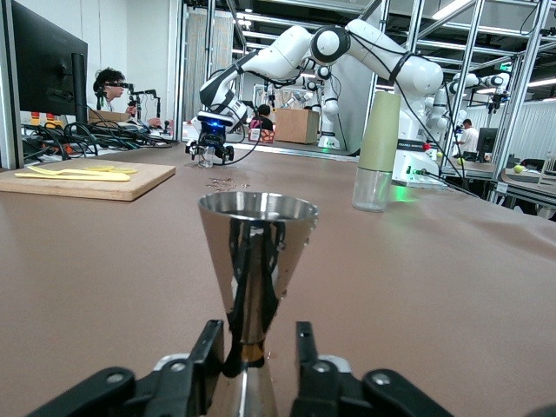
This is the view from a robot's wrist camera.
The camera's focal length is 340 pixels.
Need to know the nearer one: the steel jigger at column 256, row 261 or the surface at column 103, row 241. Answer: The steel jigger at column 256, row 261.
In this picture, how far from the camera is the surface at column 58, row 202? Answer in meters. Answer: 0.50 m.
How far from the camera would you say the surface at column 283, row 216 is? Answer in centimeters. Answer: 15 cm.
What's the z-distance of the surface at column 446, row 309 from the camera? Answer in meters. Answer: 0.31 m.
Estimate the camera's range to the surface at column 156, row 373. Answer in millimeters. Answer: 115 mm.
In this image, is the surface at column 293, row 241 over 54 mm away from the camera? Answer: Yes.
